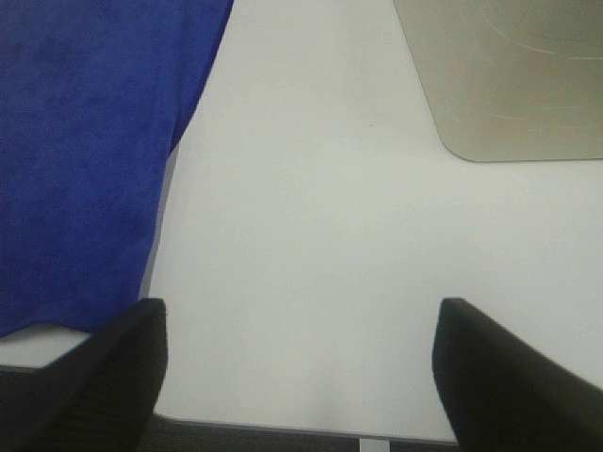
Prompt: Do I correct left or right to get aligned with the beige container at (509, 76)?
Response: Right

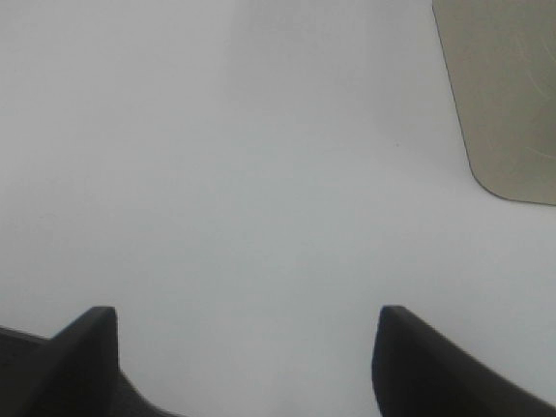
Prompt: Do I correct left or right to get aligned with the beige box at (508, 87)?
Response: Right

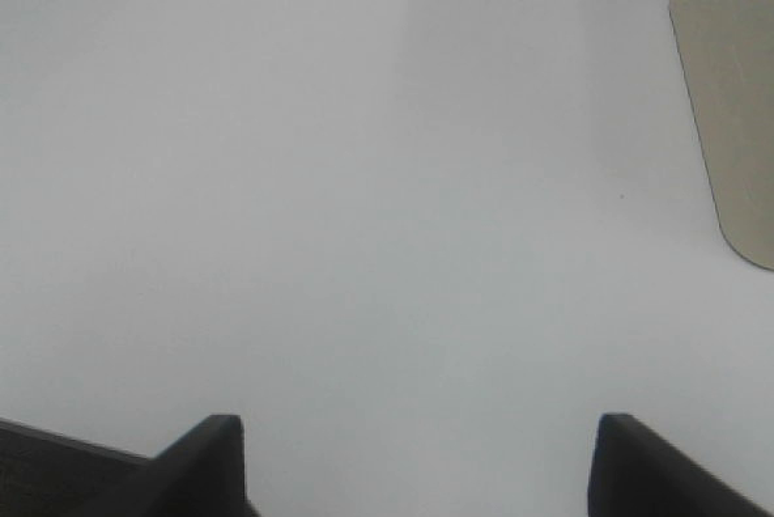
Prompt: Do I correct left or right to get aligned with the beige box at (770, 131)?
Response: Right

